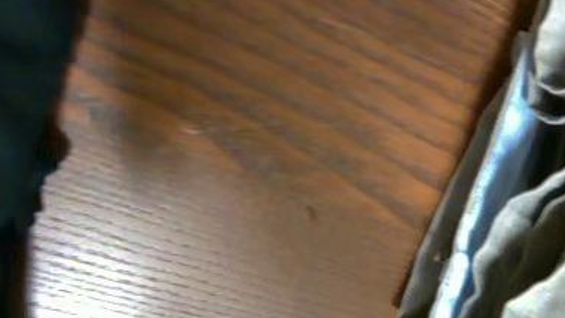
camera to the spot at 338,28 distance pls 0.199m
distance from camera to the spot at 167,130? 0.190m
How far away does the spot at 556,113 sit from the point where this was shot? 0.180m
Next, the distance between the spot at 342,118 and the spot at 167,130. 0.071m
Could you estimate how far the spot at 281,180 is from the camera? 0.201m
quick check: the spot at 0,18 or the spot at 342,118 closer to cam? The spot at 0,18
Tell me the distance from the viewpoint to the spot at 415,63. 0.207m
